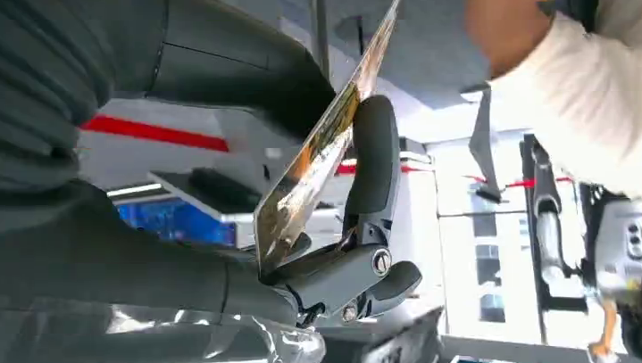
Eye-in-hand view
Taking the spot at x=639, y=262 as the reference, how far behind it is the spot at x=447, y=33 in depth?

about 1.09 metres

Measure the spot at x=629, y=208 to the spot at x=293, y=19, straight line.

about 1.82 metres

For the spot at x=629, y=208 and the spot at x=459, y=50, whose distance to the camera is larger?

the spot at x=459, y=50

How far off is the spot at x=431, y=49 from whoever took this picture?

about 2.62 metres

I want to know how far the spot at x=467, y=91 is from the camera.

about 3.59 metres

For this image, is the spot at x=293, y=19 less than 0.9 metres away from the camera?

no

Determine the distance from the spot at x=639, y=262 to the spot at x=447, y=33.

about 1.67 metres

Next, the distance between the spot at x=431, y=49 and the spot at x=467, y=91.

about 1.16 metres

